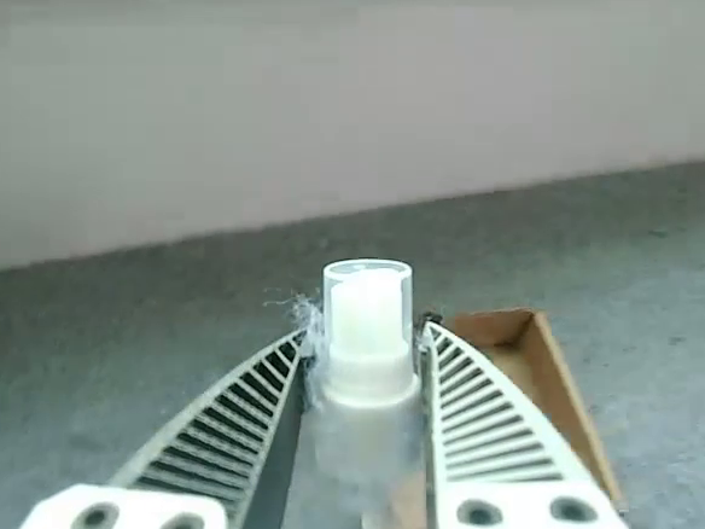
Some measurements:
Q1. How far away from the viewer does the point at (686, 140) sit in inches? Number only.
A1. 24.4

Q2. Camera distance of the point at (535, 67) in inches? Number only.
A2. 19.3

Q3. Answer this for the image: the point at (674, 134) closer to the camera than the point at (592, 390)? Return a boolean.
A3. false

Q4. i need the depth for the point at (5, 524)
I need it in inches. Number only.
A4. 13.7

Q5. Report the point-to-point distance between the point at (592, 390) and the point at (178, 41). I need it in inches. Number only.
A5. 16.1

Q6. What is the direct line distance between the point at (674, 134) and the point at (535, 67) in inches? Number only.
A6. 8.9

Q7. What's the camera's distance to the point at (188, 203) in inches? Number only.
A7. 19.2

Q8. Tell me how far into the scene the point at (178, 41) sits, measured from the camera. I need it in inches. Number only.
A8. 15.2

